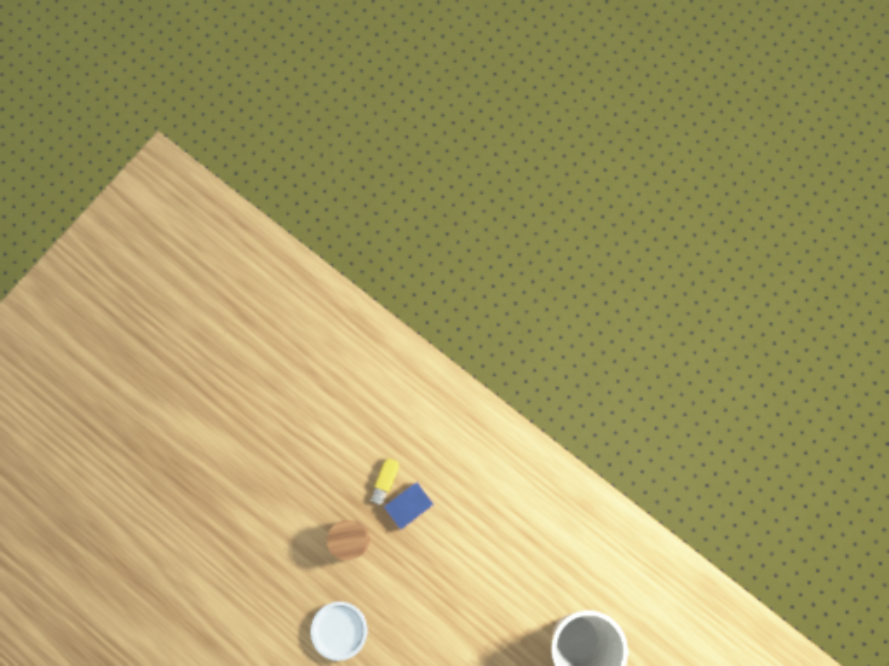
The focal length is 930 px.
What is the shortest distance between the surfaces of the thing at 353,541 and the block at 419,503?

Approx. 3 centimetres

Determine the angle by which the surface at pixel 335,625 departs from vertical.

Approx. 90°

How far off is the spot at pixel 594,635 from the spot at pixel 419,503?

Approx. 23 centimetres

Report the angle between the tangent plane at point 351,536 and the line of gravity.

Approx. 89°

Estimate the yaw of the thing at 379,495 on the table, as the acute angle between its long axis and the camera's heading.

Approx. 23°

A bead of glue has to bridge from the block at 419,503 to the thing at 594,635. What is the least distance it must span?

Approx. 17 centimetres

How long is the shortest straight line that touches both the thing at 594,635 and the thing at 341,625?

Approx. 19 centimetres

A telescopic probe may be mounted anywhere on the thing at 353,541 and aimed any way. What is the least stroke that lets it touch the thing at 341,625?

Approx. 4 centimetres

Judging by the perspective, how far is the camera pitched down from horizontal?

Approx. 78°

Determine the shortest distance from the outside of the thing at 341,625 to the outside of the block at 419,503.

Approx. 9 centimetres

